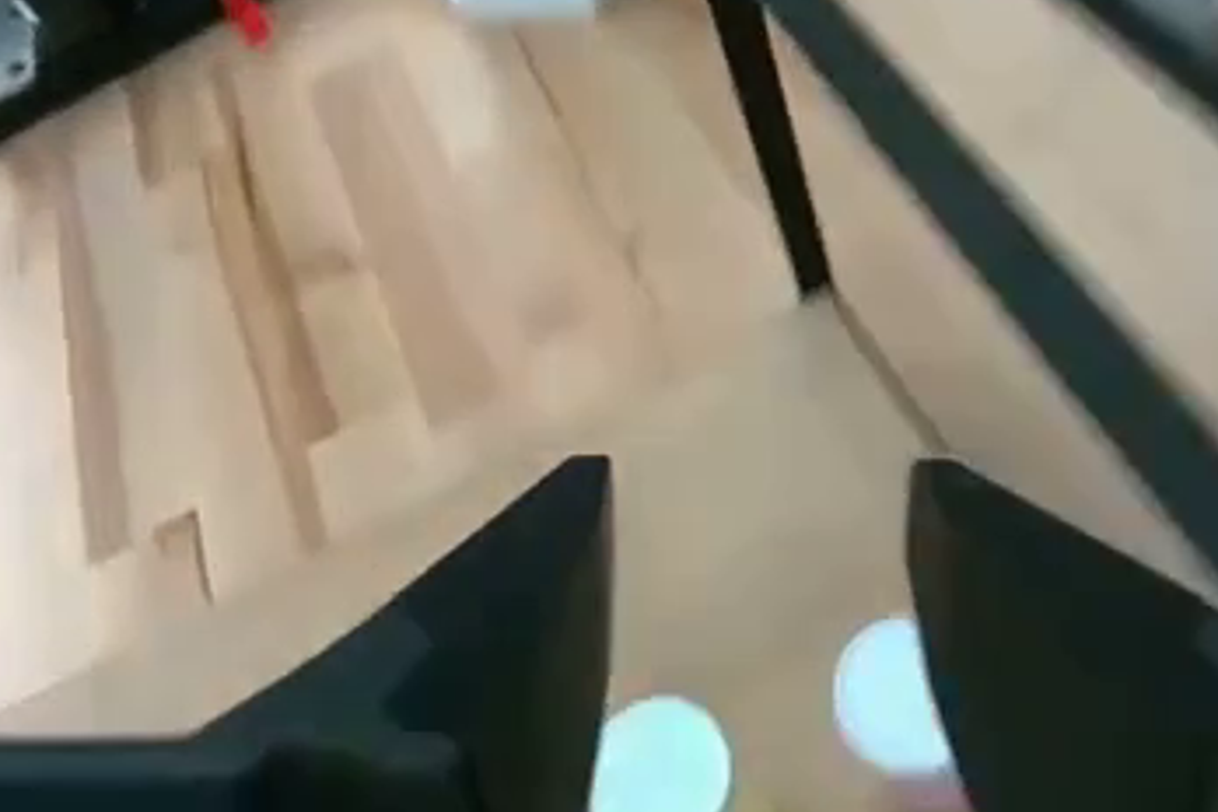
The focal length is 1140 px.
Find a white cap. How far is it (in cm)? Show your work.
Location: (880, 694)
Opposite edges: (864, 628), (903, 774)
Apparent size = √((903 − 864)² + (774 − 628)²) = 151 px
Physical size ≈ 2.4 cm
Distance from the camera = focal length × physical size / apparent size = 1140 × 2.4 / 151 = 18.1 cm
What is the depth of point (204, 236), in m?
0.483
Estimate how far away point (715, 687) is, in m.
0.264
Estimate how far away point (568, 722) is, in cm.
8.1
